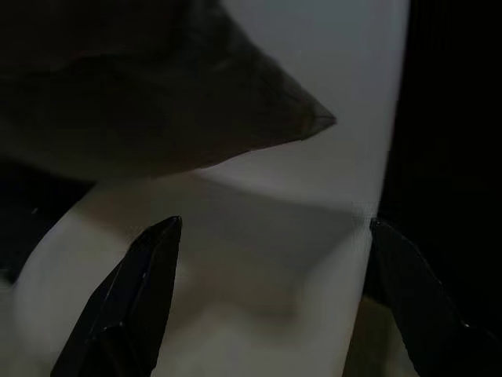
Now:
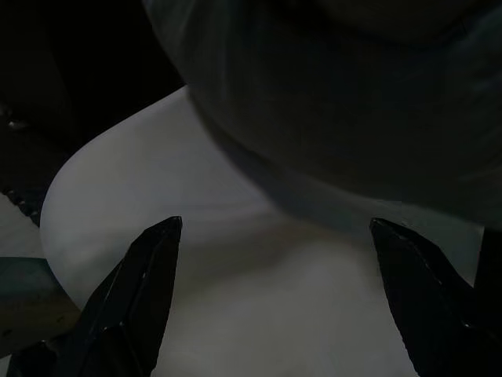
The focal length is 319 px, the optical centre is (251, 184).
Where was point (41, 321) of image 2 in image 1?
out of view
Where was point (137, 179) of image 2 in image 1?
[94, 268]
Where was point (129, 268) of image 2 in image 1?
on the gripper
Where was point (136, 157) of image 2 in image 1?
[90, 246]
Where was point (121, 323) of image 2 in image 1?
on the gripper
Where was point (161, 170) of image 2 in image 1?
[113, 255]
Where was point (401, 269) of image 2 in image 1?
on the gripper
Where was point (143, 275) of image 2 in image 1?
on the gripper
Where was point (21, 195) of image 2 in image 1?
out of view
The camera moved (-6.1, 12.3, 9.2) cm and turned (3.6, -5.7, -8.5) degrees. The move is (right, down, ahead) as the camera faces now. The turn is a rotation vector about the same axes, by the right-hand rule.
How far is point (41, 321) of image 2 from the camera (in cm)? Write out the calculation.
Match in image 1: out of view, so can't triangulate
Depth by eye ~ 29.8 cm
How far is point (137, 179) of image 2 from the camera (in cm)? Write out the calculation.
Match in image 1: (94, 268)
Lens distortion: small
Corrected for the turn = (94, 268) rotated by (-3.6, 5.7, 8.5) degrees = (118, 264)
Shift in y = 264 - 179 = 85 px
Pixels from centre = 264 - 184 = 80 px
Depth = (focal length * move down - pixels from centre * move ahead) / shift = (319 * 12.3 - 80 * 9.2) / 85 = (3923.7 - 736) / 85 = 3187.7 / 85 = 37.5 cm
